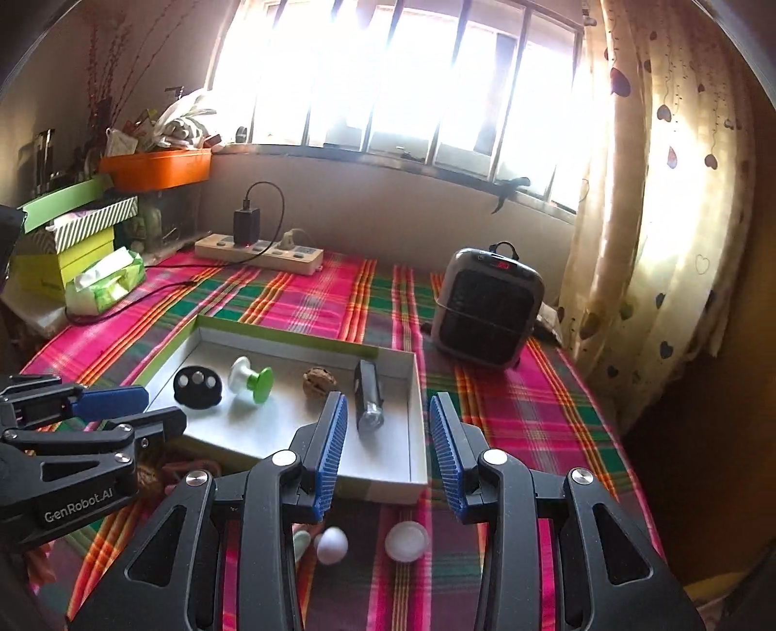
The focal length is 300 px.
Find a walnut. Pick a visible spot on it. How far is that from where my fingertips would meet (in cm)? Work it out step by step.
Where the fingertips would meet: at (389, 406), depth ~ 12.9 cm
Walnut: at (319, 382), depth ~ 25.0 cm
Forward = object depth - fingertip depth = 25.0 - 12.9 = 12.1 cm
Right of the fingertips ~ -5.9 cm
Down from the fingertips ~ 1.3 cm
Distance = sqrt(forward**2 + right**2 + down**2) = sqrt(12.1**2 + (-5.9)**2 + 1.3**2) = 13.5 cm
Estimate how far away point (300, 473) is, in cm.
7.5
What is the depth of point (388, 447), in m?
0.231
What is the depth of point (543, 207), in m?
0.562
